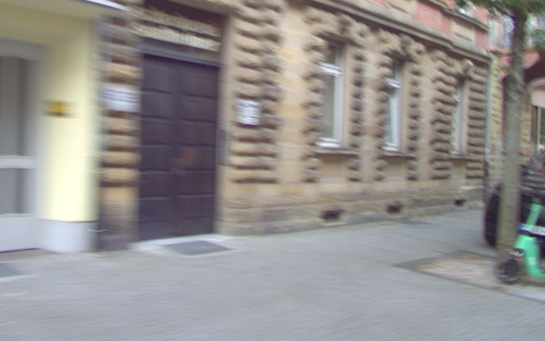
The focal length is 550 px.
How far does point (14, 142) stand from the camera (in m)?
6.48

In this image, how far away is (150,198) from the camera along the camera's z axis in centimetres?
791

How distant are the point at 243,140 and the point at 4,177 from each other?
388cm

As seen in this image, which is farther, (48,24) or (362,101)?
(362,101)

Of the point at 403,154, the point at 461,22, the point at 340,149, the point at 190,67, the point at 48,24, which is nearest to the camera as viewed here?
the point at 48,24

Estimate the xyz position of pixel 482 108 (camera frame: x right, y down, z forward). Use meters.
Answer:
(5.76, -1.66, 16.40)

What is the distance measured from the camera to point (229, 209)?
894 centimetres

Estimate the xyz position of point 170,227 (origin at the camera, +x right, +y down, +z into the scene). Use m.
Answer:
(-1.55, 0.83, 8.19)

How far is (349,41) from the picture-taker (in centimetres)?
1120

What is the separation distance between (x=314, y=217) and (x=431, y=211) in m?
4.54

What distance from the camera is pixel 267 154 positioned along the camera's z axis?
30.3 ft

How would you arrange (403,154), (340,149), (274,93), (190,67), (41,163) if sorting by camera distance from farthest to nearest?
(403,154), (340,149), (274,93), (190,67), (41,163)

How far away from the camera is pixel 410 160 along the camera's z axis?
13.1m

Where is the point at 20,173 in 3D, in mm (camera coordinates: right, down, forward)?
(-3169, 40, 6557)

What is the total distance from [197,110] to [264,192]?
1.72 m

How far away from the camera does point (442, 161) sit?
1438cm

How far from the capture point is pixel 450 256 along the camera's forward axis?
8.67 metres

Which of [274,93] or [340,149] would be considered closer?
[274,93]

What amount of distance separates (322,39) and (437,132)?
5043 millimetres

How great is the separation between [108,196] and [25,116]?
1457mm

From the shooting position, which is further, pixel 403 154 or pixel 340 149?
pixel 403 154

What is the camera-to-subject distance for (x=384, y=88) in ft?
39.4

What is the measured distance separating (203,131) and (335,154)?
10.5ft
